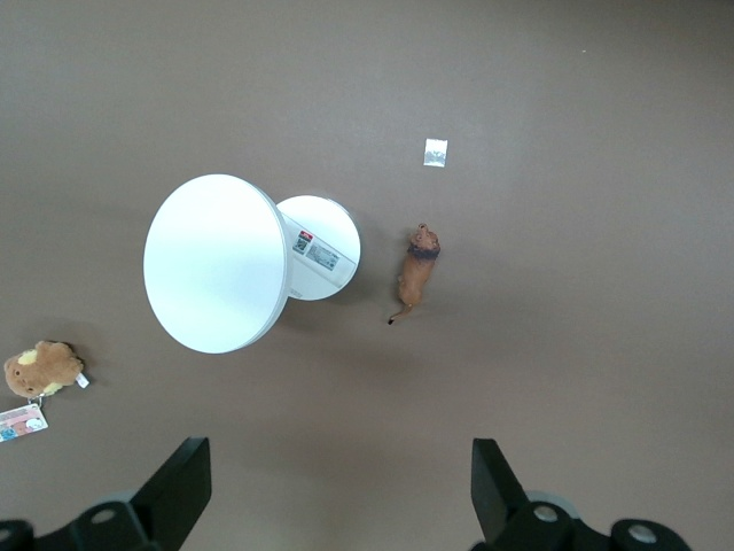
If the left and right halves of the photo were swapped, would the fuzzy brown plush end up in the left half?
No
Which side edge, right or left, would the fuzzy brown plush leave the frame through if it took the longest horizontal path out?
Right
